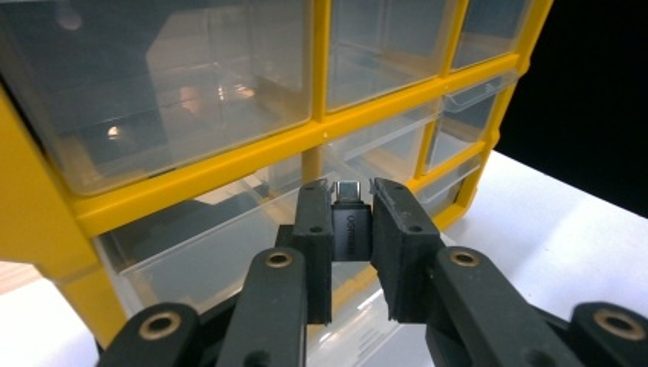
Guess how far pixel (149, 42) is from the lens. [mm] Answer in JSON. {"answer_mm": 118}
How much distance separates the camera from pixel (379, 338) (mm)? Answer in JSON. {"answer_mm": 308}
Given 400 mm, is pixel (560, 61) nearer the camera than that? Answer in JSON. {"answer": false}
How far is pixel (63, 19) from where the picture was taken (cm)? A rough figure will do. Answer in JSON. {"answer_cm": 10}
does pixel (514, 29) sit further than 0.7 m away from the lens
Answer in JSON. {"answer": false}
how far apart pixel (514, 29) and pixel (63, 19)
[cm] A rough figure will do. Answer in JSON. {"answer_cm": 33}
